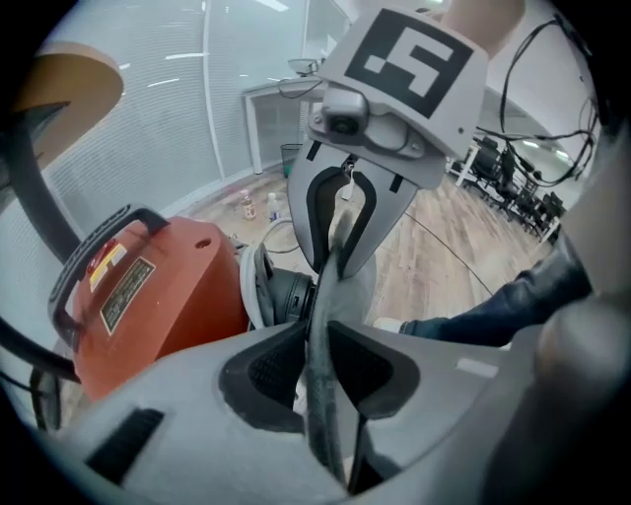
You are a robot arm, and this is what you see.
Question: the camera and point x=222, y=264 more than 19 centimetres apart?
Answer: no

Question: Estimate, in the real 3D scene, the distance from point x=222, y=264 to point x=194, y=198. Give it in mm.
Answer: 1262 millimetres

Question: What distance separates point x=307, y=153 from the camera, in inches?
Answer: 4 inches

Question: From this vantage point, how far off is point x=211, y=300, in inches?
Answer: 3 inches

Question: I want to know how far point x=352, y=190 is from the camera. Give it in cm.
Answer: 113 centimetres

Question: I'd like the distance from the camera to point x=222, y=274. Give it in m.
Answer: 0.09 metres

